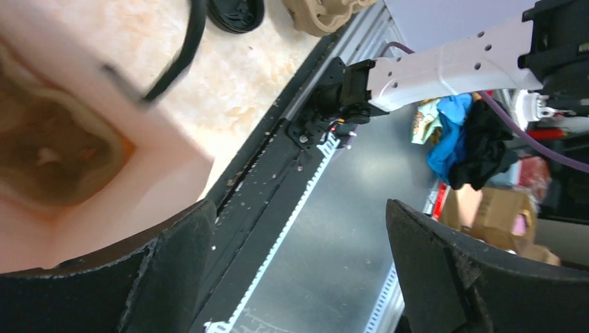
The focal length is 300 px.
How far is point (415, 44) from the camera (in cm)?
72.2
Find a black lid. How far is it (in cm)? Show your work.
Position in the image: (236, 15)
Endpoints: (209, 16), (263, 16)
Size in the image = 263 - 209 = 54 px
Actual size ~ 8.2 cm
Depth = focal length * actual size / size in the image = 300 * 8.2 / 54 = 45.6 cm
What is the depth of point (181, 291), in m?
0.108
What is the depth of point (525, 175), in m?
3.468
